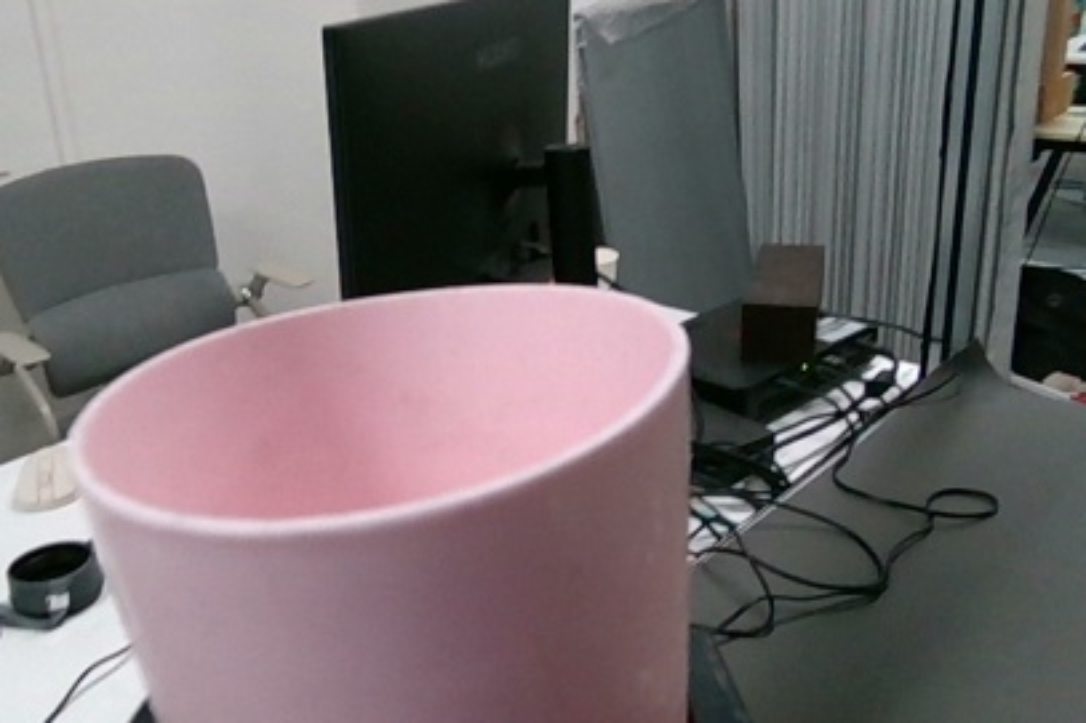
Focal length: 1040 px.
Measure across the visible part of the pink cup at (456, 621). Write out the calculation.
Real size ≈ 5.8 cm
Edge pixels: (124, 621), (687, 621)
Size in pixels = 687 − 124 = 563 px
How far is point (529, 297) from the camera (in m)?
0.138
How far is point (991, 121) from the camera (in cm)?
107.7
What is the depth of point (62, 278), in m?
2.027
